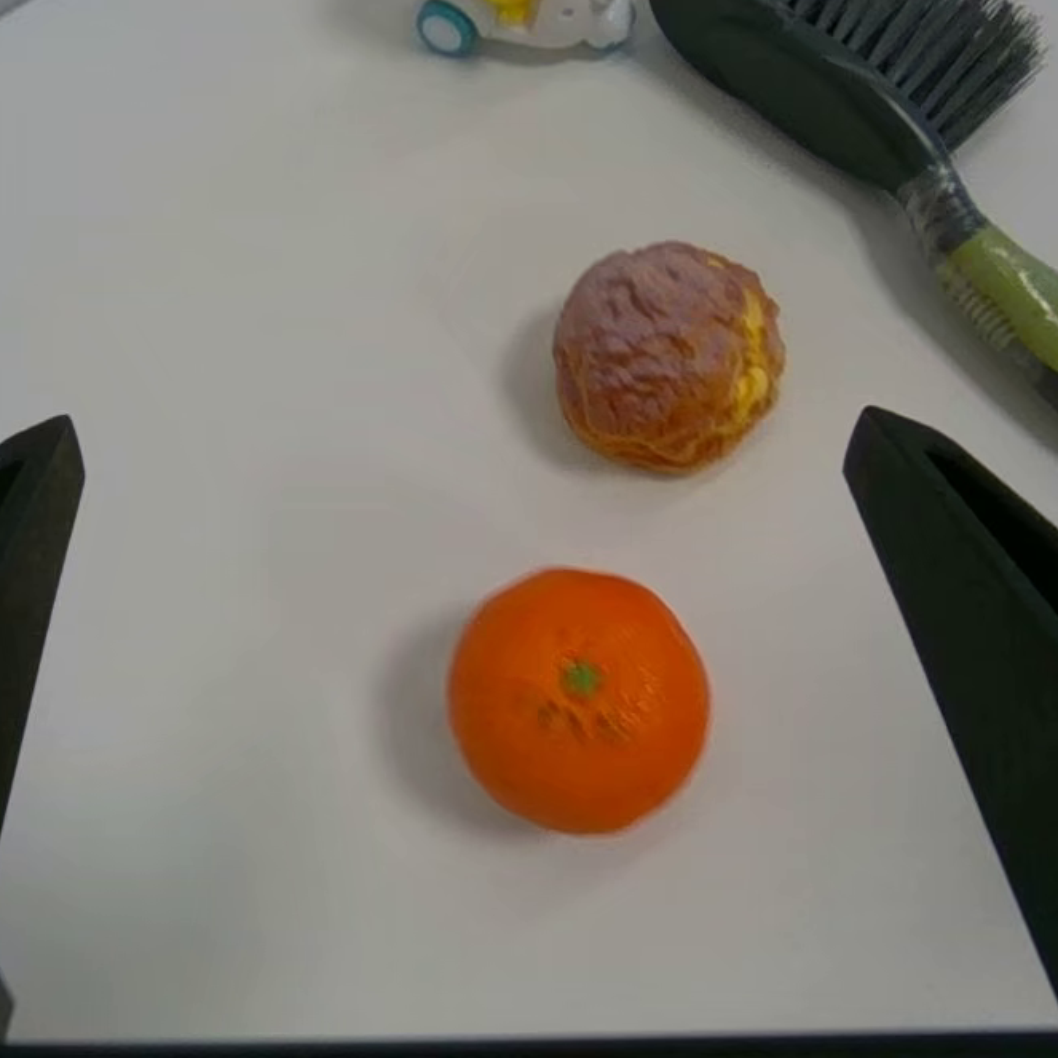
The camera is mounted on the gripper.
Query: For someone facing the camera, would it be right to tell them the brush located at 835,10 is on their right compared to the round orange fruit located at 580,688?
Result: no
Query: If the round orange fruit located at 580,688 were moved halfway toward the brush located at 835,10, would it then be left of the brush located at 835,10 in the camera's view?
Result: yes
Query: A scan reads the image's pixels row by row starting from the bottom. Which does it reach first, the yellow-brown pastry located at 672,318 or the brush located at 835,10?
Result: the yellow-brown pastry
